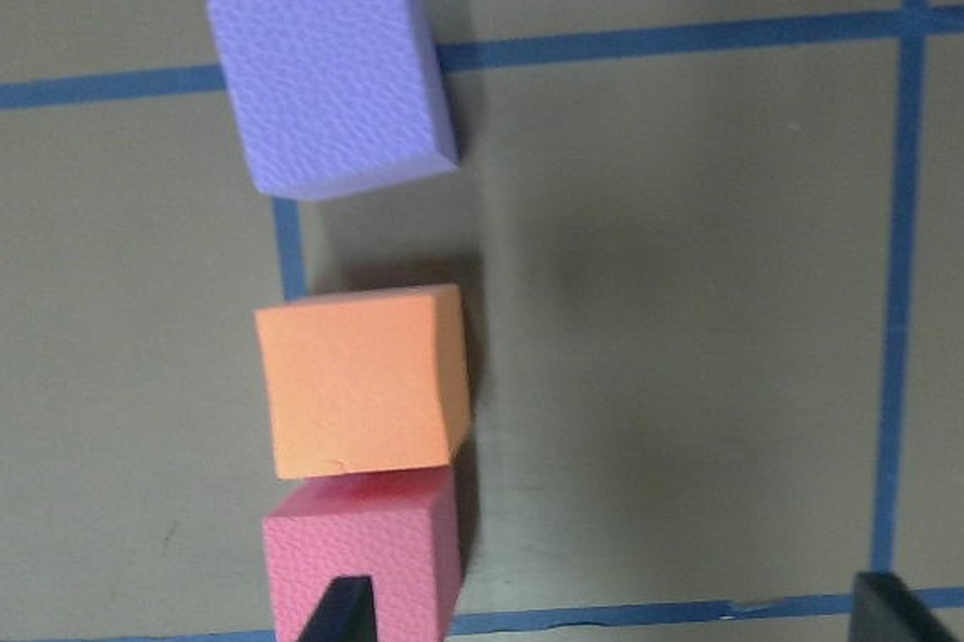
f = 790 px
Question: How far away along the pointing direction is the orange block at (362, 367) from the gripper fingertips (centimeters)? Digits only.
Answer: 12.0

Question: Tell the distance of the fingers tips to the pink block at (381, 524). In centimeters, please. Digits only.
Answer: 14.4

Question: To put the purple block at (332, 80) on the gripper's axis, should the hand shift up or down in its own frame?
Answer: up

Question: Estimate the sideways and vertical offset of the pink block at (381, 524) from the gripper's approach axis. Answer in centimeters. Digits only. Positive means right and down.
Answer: [-7.6, 3.0]

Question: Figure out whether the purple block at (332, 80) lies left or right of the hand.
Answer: left

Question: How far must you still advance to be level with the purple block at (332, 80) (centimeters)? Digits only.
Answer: 10.1

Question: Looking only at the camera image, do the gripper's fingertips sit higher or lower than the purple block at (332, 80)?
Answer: lower

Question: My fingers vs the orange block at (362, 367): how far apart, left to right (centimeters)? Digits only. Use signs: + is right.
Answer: -8.0

